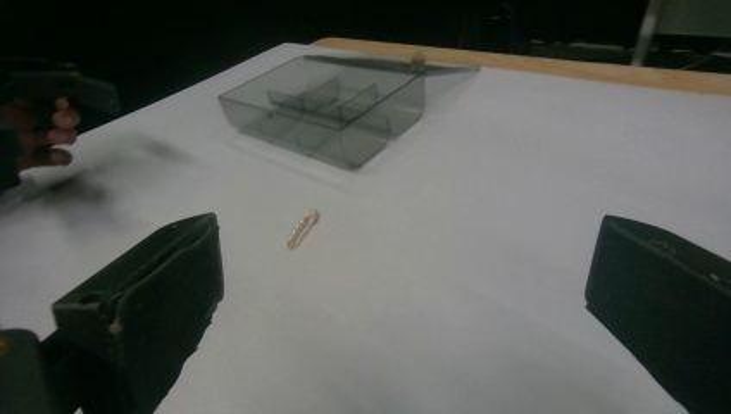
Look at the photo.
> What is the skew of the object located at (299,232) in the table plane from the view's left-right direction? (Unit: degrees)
69
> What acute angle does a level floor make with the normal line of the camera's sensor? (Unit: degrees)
40
